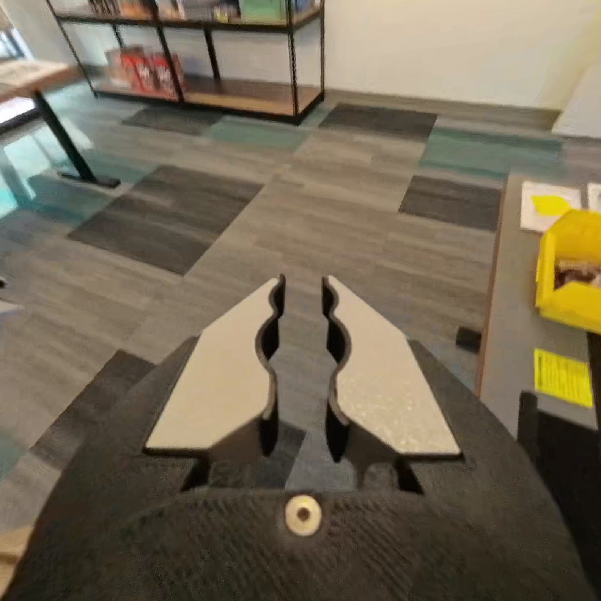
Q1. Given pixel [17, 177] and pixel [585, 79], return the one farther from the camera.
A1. pixel [17, 177]

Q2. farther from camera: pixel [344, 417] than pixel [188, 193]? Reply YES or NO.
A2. NO.

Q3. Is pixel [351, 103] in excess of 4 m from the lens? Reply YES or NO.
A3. NO.

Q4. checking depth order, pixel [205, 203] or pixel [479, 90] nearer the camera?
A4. pixel [205, 203]

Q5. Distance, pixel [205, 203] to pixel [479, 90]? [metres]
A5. 2.35

